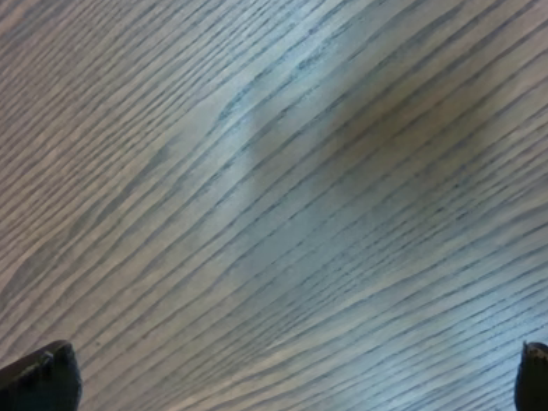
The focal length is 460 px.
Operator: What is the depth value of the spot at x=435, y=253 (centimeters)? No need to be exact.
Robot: Its depth is about 22 centimeters.
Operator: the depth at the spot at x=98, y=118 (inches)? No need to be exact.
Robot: It's roughly 9 inches from the lens.
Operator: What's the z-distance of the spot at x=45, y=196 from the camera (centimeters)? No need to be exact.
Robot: It's about 25 centimeters away.
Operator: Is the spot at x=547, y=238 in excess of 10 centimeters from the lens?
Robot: Yes.
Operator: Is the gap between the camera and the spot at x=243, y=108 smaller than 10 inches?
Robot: Yes.
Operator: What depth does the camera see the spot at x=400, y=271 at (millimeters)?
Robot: The spot at x=400, y=271 sits about 228 millimeters away.
